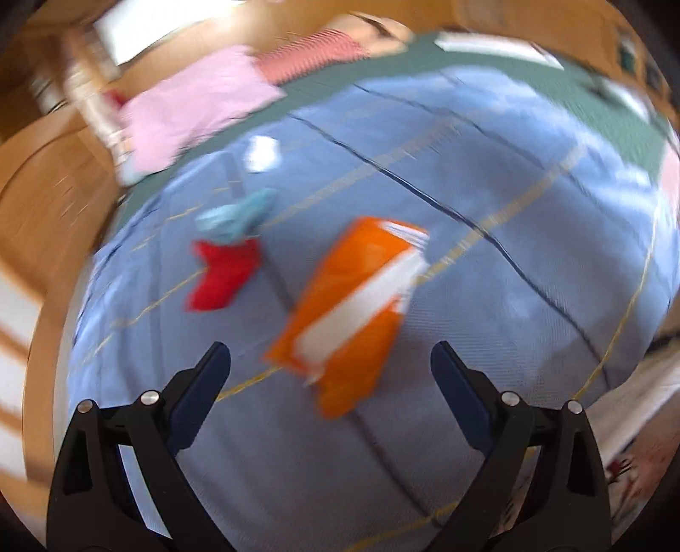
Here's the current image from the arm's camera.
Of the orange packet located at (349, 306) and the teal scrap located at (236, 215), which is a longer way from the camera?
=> the teal scrap
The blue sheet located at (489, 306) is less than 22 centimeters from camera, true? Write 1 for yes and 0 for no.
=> 1
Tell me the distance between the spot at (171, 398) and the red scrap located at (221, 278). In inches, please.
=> approx. 7.0 inches
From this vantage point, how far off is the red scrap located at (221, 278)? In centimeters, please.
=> approx. 23.1 centimeters
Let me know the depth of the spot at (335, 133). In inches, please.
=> approx. 14.4 inches
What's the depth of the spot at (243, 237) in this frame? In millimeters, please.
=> approx. 263 millimeters
